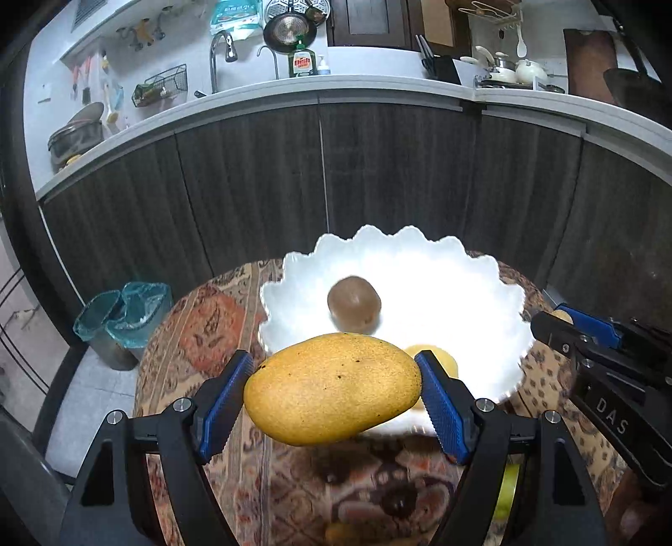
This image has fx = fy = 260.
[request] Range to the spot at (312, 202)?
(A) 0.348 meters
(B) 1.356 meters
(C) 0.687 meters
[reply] (C)
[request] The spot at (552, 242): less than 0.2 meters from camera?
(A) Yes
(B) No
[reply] (B)
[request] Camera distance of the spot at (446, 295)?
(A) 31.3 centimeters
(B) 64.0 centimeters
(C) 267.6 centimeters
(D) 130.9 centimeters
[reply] (A)
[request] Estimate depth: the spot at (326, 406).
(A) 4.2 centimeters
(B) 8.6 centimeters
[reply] (B)
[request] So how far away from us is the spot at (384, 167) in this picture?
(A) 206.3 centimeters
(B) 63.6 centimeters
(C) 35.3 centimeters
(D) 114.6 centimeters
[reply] (B)
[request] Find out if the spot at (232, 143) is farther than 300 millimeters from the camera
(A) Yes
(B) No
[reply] (A)
